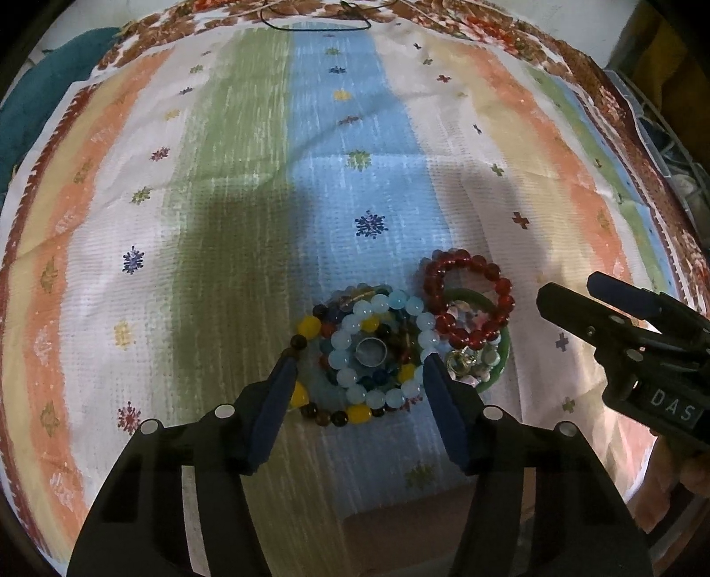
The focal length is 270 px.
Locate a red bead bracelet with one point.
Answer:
(466,297)

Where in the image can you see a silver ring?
[370,351]

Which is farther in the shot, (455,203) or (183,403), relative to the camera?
(455,203)

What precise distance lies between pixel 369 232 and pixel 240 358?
11.8cm

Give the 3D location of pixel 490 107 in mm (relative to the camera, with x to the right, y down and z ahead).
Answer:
(172, -244, 268)

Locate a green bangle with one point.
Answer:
[502, 355]

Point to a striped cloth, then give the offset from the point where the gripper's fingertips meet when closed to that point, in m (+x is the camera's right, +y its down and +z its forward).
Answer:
(248, 186), offset (-0.084, -0.116, 0.054)

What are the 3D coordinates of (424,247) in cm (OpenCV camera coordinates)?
(4.6, -3.2, 18.8)

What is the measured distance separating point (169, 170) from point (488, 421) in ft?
0.899

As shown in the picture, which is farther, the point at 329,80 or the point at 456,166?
the point at 329,80

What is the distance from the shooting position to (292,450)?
0.136 m

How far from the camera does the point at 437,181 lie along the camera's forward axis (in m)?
0.207

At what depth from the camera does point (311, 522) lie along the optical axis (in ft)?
0.400

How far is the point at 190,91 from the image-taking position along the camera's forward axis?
21.0cm

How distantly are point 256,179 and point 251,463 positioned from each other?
19.1 cm

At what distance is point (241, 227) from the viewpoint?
0.571 ft

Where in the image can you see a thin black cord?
[312,30]

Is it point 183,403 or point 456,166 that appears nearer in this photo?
point 183,403

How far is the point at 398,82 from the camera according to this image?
0.251 metres

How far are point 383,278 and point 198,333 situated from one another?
125 millimetres

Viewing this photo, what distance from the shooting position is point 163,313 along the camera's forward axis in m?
0.145

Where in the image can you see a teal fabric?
(40, 84)

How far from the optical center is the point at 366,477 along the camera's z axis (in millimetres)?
139
